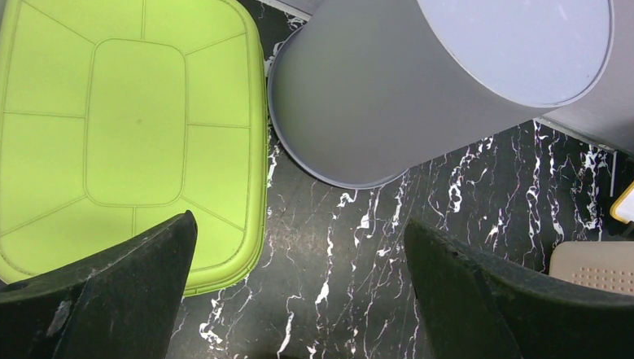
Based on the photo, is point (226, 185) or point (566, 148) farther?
point (566, 148)

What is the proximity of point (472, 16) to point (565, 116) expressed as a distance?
0.522 metres

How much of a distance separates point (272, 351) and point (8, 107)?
1.208ft

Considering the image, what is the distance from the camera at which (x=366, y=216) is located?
488 millimetres

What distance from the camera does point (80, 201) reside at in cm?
30.3

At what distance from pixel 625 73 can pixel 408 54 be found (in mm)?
471

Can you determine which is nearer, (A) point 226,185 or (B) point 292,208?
(A) point 226,185

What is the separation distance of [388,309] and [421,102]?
320 mm

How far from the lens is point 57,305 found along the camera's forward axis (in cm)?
6.5

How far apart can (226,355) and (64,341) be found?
0.381 meters

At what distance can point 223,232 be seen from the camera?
1.118 feet

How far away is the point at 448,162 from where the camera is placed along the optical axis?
0.549 metres

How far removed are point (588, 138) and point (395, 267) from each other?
1.608 feet

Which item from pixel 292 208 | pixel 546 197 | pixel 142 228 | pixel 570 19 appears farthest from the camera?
pixel 546 197

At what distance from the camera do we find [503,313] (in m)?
0.077

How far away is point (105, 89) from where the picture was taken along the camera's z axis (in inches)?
12.69

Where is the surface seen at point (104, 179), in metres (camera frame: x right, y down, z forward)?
(-0.194, 0.000, 0.312)

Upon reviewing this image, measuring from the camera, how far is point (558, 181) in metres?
0.626

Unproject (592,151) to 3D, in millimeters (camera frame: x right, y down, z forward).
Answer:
(511, -53, 667)

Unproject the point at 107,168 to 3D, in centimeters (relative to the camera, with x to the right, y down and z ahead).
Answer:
(-19.3, -1.0, 31.4)

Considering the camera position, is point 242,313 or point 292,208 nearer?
point 242,313

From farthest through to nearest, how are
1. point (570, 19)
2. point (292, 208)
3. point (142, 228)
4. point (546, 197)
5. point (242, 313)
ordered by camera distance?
point (546, 197) > point (292, 208) > point (242, 313) > point (142, 228) > point (570, 19)

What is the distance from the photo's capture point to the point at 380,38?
25.3 centimetres
